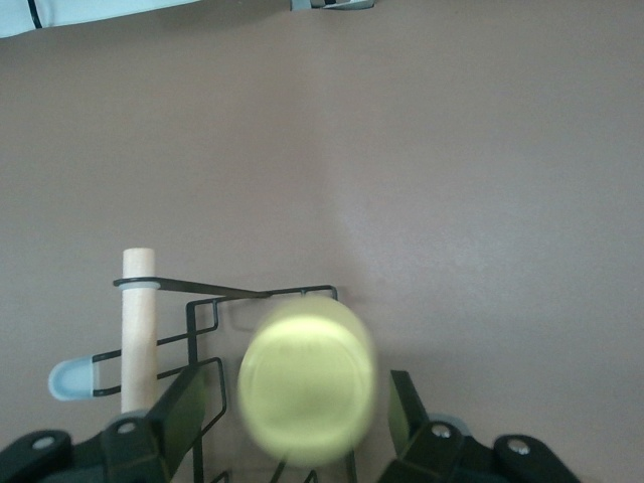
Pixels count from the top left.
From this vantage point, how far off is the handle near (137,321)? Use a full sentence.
From the viewpoint of this photo, the handle near (137,321) is 16.2 centimetres away.

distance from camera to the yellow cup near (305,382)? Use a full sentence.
The camera sees the yellow cup near (305,382) at a depth of 16.1 centimetres.

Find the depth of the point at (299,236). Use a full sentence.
The distance between the lens and the point at (299,236) is 34.2 centimetres.

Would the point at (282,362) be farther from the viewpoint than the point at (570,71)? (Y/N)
N

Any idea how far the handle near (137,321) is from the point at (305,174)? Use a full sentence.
The real-world distance between the handle near (137,321) and the point at (305,174) is approximately 22.0 centimetres.

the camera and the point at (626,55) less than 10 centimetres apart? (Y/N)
N

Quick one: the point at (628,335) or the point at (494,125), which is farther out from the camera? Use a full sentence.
In this photo, of the point at (494,125) and the point at (628,335), the more distant one is the point at (494,125).

